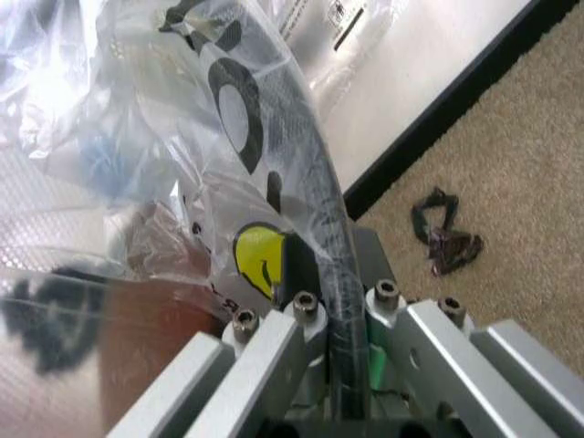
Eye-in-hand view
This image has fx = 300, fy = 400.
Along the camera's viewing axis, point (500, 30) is 377 millimetres out.
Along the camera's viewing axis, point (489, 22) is 370 millimetres out.
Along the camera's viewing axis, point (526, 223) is 334 millimetres out.
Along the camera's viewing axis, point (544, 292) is 303 millimetres out.
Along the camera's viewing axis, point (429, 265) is 395 millimetres out.
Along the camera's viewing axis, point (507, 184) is 362 millimetres out.
